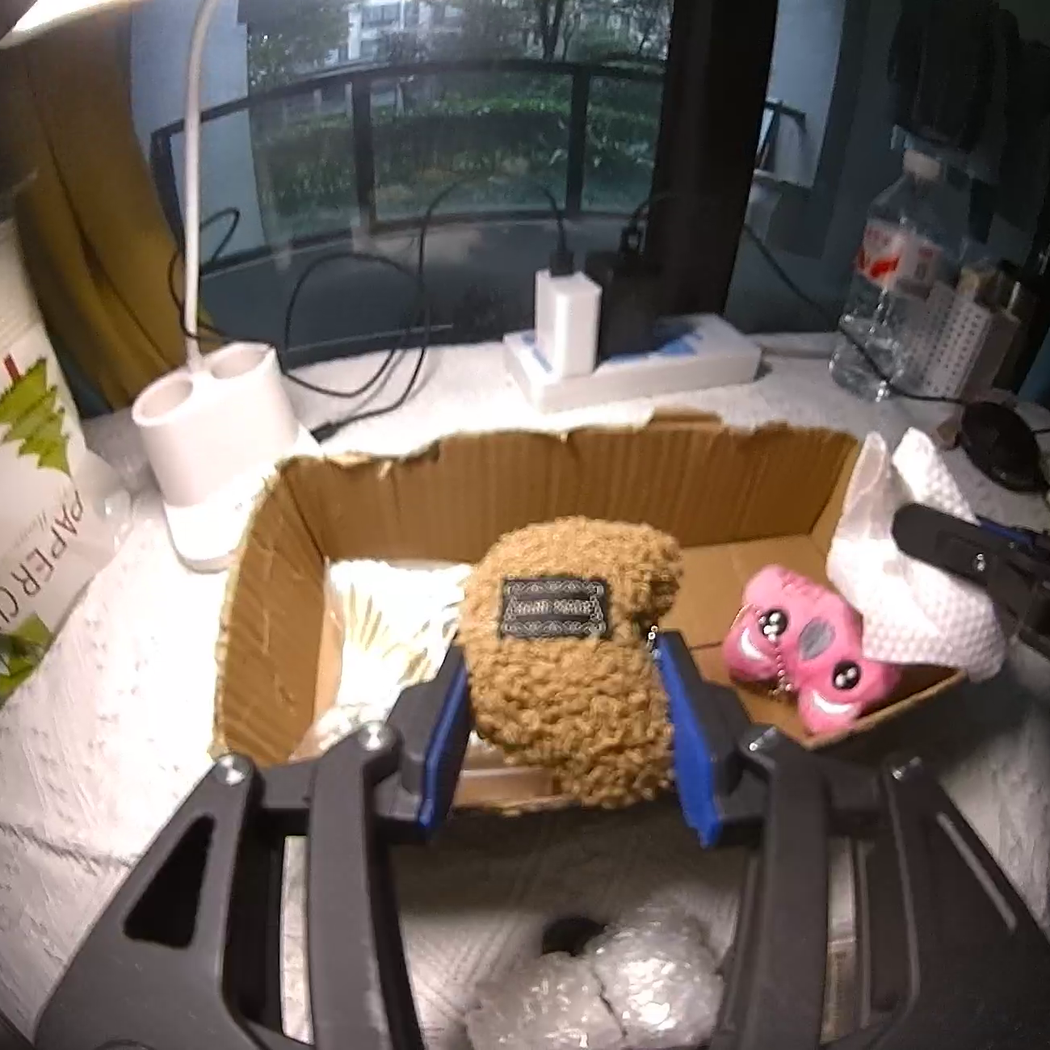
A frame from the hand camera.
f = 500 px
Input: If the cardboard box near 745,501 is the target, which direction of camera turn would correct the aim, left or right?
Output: right
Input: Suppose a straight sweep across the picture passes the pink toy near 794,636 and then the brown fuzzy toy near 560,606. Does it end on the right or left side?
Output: left
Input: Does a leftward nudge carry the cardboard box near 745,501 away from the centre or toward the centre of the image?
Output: toward the centre
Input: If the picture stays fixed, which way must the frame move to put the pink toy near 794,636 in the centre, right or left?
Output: right
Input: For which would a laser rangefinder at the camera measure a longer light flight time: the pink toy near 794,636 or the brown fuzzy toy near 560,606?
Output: the pink toy
